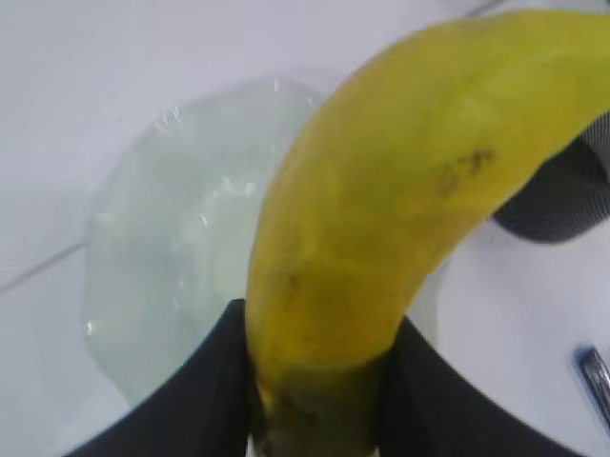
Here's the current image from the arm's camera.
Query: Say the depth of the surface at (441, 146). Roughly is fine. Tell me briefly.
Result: Depth: 3 in.
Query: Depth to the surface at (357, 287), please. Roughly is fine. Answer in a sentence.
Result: The depth is 3 in.
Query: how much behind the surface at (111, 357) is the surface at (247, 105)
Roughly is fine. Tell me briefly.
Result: Approximately 2 in.
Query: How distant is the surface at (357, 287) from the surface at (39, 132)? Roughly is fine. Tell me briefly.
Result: Looks like 15 in.
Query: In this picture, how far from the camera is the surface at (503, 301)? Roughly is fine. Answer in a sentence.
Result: I'd estimate 12 in.
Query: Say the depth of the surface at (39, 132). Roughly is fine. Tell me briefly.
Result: 15 in.
